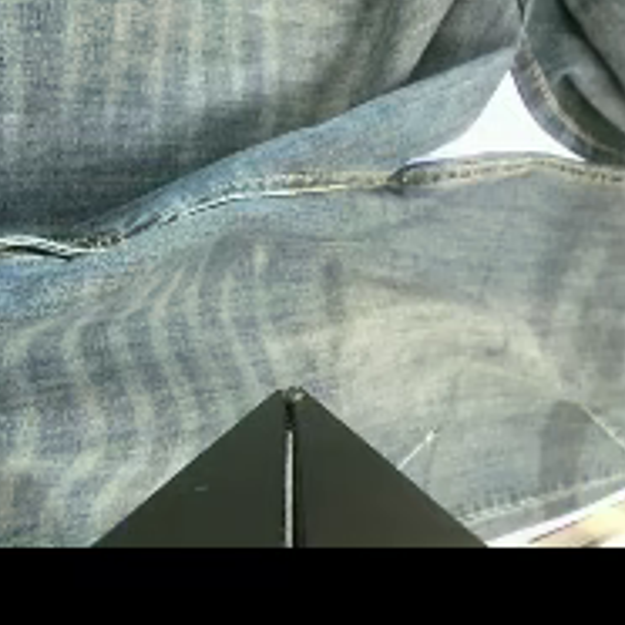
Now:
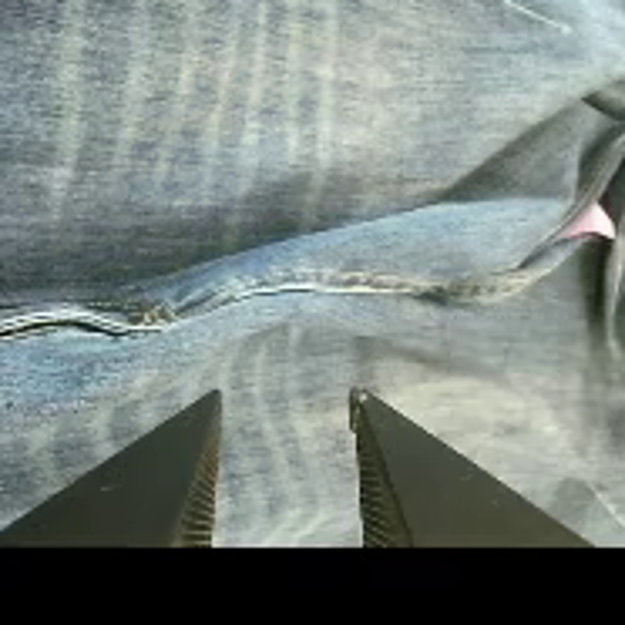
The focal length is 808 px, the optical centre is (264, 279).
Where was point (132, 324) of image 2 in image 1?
[80, 247]
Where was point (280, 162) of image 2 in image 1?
[228, 101]
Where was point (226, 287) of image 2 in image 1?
[171, 208]
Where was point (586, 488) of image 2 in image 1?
[581, 411]
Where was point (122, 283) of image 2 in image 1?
[82, 219]
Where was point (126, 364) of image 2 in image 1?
[72, 278]
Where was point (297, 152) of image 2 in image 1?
[244, 91]
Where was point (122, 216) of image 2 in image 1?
[76, 157]
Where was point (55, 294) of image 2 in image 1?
[18, 230]
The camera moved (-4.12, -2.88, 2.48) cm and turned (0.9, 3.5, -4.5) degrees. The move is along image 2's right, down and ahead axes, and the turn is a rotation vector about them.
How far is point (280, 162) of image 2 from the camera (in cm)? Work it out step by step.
In image 1: (228, 101)
Lens distortion: small
Without the rotation = (228, 101) rotated by (-0.9, -3.5, 4.5) degrees = (192, 109)
Disparity in x = 192 - 280 = -88 px
Pixels from centre = 192 - 264 = -72 px
Depth = (focal length · move right - pixels from centre · move ahead) / disparity = (808 · (-4.12) - (-72) · 2.48) / (-88) = (-3328.96 - (-178.56)) / (-88) = -3150.4 / (-88) = 35.8 cm
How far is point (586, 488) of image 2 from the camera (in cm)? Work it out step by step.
In image 1: (581, 411)
Lens distortion: small
Without the rotation = (581, 411) rotated by (-0.9, -3.5, 4.5) degrees = (515, 443)
Disparity in x = 515 - 586 = -71 px
Pixels from centre = 515 - 264 = 251 px
Depth = (focal length · move right - pixels from centre · move ahead) / disparity = (808 · (-4.12) - 251 · 2.48) / (-71) = (-3328.96 - 622.48) / (-71) = -3951.44 / (-71) = 55.7 cm
